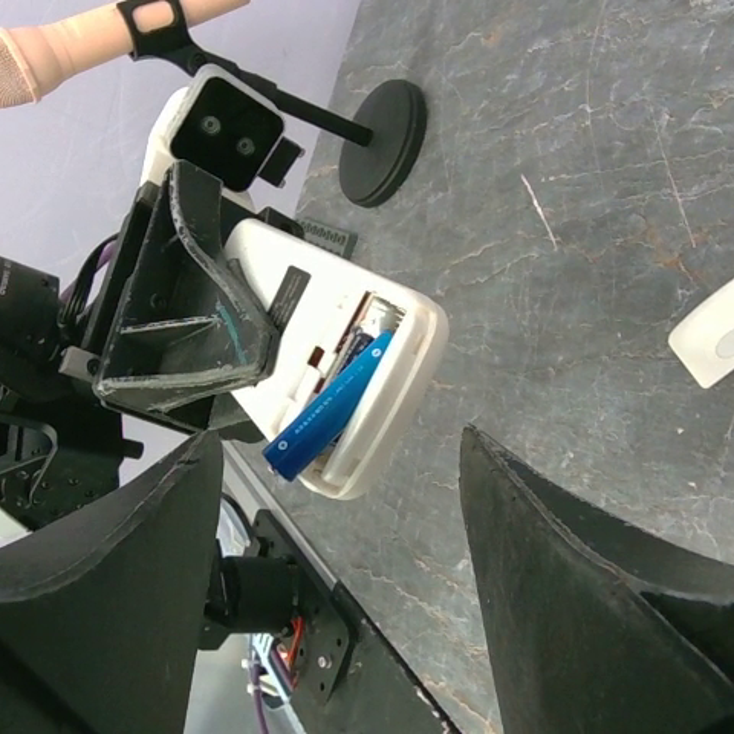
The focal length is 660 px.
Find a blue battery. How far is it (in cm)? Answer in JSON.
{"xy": [328, 410], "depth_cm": 15.7}
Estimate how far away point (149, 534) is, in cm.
9.4
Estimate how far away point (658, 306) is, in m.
0.338
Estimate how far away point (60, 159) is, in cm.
66.4
